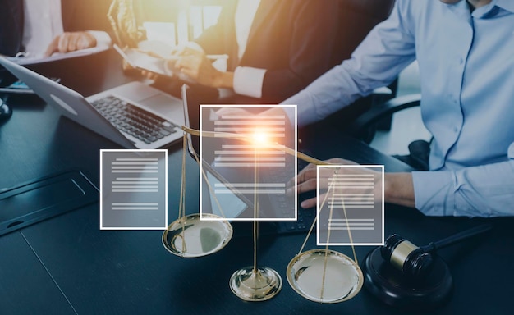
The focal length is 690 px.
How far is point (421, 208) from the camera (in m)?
1.101
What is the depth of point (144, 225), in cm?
108.5
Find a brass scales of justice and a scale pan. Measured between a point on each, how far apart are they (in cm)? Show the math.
Brass scales of justice: pixel (255, 277), depth ≈ 98.3 cm
Scale pan: pixel (333, 276), depth ≈ 93.9 cm
Gap in the image plane ≈ 10.7 cm
Depth gap = 98.3 - 93.9 = 4.4 cm
Total distance = √(gap in the image plane² + depth gap²) = √(10.7² + 4.4²) = 11.6 cm
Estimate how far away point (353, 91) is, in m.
1.400
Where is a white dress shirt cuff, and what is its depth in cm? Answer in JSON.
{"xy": [249, 81], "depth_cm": 148.8}
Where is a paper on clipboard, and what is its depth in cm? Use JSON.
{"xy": [56, 56], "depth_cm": 154.1}
